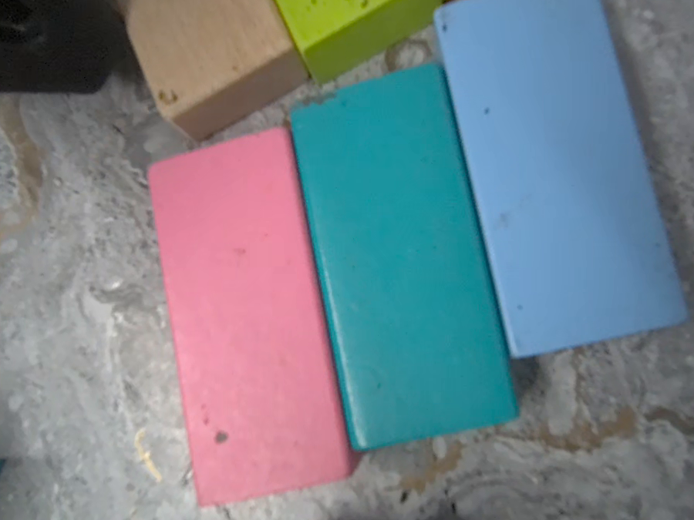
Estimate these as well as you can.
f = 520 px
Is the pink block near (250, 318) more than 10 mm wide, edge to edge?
yes
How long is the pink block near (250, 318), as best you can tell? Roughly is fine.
6 cm
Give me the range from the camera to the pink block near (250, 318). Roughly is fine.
9 cm
